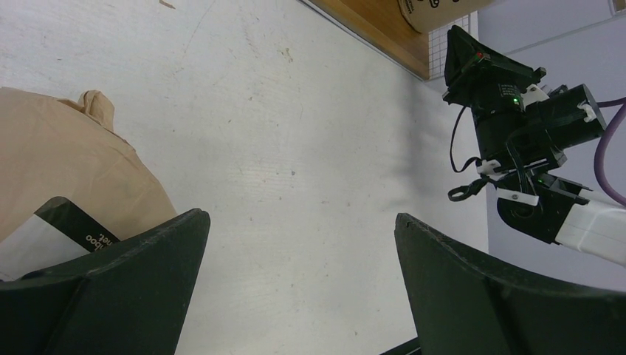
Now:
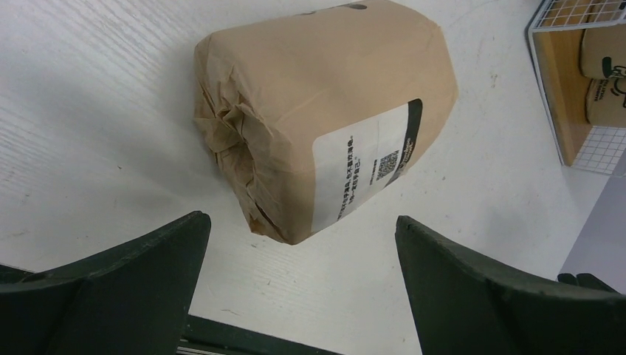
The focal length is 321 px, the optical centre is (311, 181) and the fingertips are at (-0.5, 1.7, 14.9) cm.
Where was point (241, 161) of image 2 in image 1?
out of view
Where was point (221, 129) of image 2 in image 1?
out of view
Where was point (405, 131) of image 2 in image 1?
[64, 236]
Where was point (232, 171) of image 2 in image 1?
out of view
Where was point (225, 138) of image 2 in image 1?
out of view
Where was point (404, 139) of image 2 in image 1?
[79, 241]
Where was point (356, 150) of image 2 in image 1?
out of view
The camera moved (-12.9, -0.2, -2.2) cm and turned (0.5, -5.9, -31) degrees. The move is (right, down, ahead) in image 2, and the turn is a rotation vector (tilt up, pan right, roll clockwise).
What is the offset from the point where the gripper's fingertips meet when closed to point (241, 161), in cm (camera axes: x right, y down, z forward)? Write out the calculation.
Match in image 1: out of view, so can't triangulate
Depth: about 17.6 cm
Right of the camera = (x - centre x) * depth / focal length = (241 - 311) * 17.6 / 321 = -3.8 cm
Down from the camera = (y - centre y) * depth / focal length = (161 - 181) * 17.6 / 321 = -1.1 cm
From the fingertips = (right, down, depth) - fingertips = (-3.8, -1.1, 17.6) - (-0.5, 1.7, 14.9) = (-3.3, -2.8, 2.7) cm
Would the fingertips close on that exact spot? no
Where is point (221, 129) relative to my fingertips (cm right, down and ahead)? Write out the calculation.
Match in image 1: out of view, so can't triangulate
Depth: about 16.6 cm
Right of the camera = (x - centre x) * depth / focal length = (221 - 311) * 16.6 / 321 = -4.7 cm
Down from the camera = (y - centre y) * depth / focal length = (129 - 181) * 16.6 / 321 = -2.7 cm
From the fingertips = (right, down, depth) - fingertips = (-4.7, -2.7, 16.6) - (-0.5, 1.7, 14.9) = (-4.2, -4.4, 1.7) cm
Would the fingertips close on that exact spot? no
